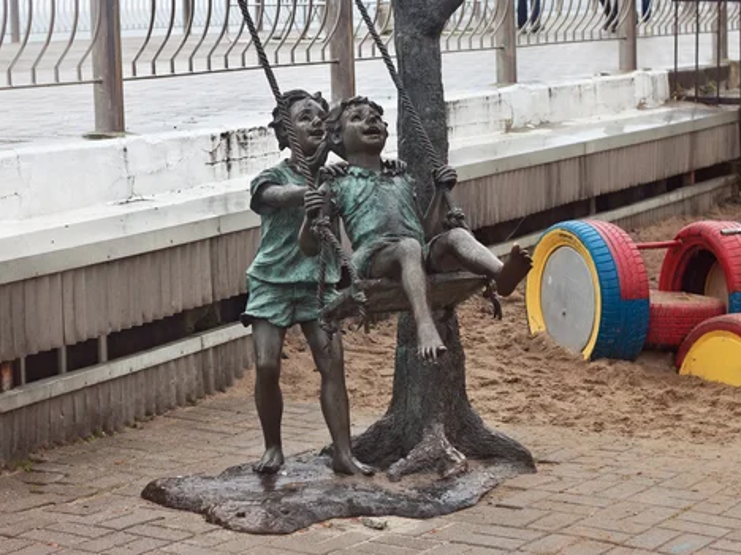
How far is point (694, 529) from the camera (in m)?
5.469
